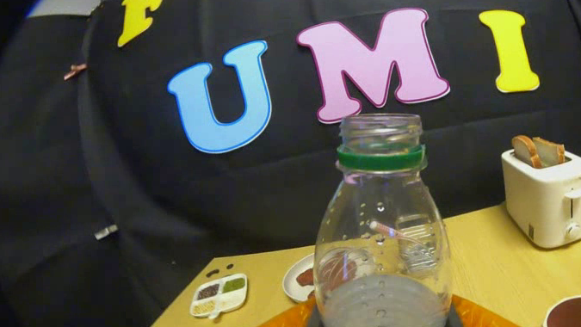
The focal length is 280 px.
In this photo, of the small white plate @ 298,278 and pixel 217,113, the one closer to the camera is the small white plate @ 298,278.
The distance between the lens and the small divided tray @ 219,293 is 59.5 centimeters.
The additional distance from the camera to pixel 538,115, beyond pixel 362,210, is 47.8 centimeters.
